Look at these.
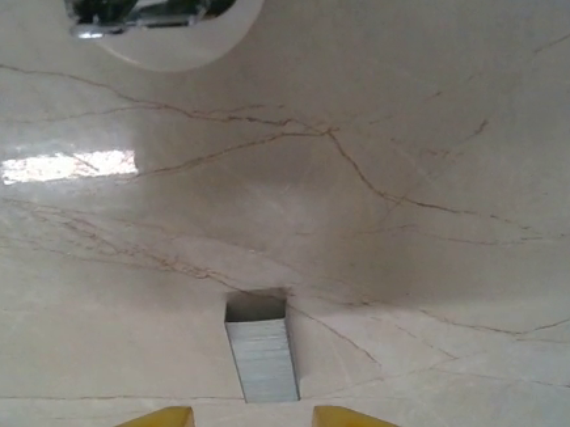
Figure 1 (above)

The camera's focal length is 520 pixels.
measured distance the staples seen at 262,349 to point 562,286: 6.1 cm
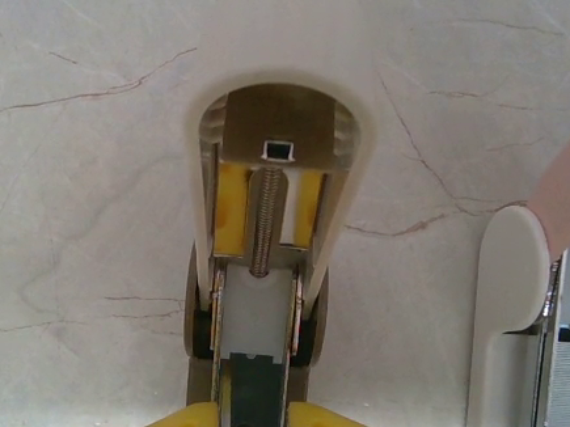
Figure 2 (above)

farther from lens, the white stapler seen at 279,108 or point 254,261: point 254,261
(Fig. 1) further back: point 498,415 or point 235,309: point 498,415
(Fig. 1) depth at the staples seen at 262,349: 11.0 cm
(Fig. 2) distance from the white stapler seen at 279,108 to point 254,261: 3.9 cm
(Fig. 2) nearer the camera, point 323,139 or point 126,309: point 323,139
